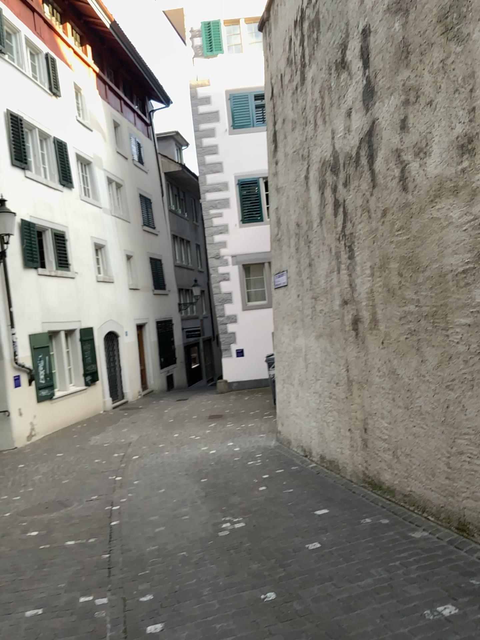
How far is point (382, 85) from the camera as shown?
438 centimetres

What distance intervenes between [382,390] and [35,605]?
3224 mm

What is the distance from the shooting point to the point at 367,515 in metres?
4.43

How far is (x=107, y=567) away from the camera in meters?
4.13

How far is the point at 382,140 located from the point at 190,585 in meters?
3.68

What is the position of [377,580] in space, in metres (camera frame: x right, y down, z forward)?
(0.84, 1.61, 3.24)

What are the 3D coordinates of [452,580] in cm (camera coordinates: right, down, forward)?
(124, 155, 312)

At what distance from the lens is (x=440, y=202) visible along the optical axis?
3.66 metres

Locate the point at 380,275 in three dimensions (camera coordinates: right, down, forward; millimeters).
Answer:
(1248, -336, 4750)

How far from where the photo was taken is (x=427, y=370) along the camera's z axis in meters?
4.04

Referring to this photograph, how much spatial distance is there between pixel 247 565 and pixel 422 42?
3.90 metres

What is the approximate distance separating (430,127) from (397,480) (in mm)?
2902

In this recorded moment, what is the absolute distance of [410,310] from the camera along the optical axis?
4238 mm

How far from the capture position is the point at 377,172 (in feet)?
15.0

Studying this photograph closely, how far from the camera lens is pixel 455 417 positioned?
3703 mm

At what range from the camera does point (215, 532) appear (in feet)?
15.1

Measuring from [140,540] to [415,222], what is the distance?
138 inches
